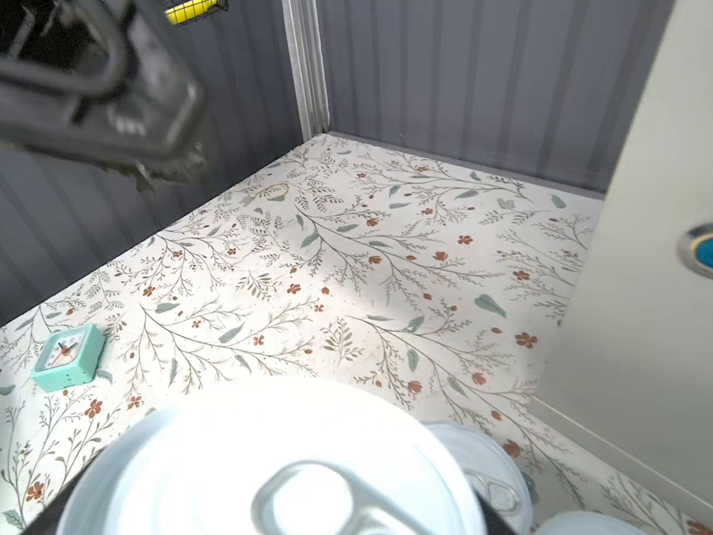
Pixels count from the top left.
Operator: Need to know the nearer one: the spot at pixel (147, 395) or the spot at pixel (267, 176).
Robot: The spot at pixel (147, 395).
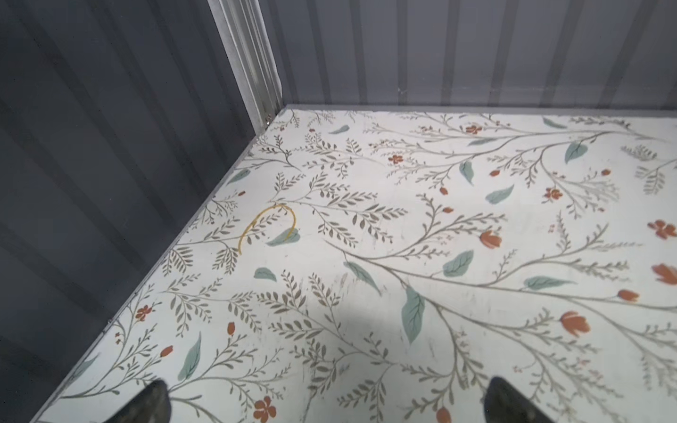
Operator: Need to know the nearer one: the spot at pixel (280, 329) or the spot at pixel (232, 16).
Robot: The spot at pixel (280, 329).
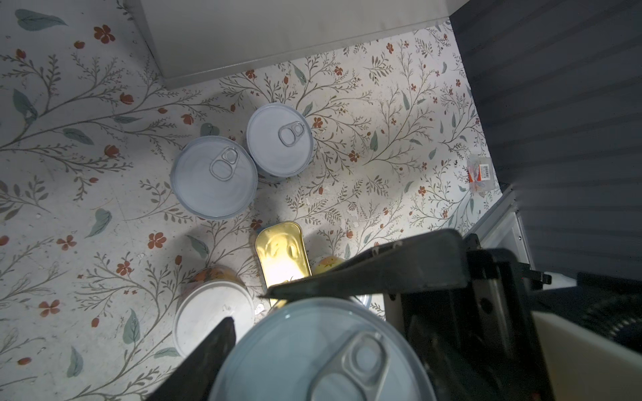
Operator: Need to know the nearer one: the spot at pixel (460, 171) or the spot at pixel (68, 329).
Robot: The spot at pixel (68, 329).
